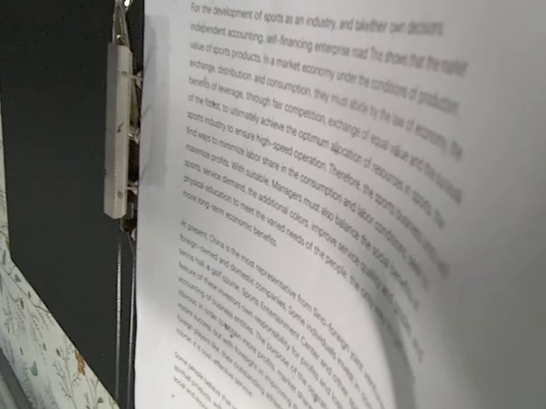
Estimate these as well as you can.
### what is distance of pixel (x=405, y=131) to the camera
The camera is 11.2 centimeters from pixel (x=405, y=131).

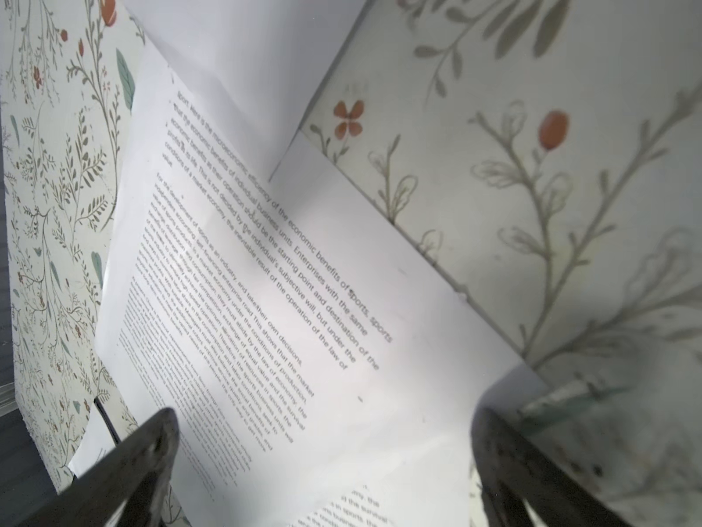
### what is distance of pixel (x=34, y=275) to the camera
The camera is 32.9 centimeters from pixel (x=34, y=275).

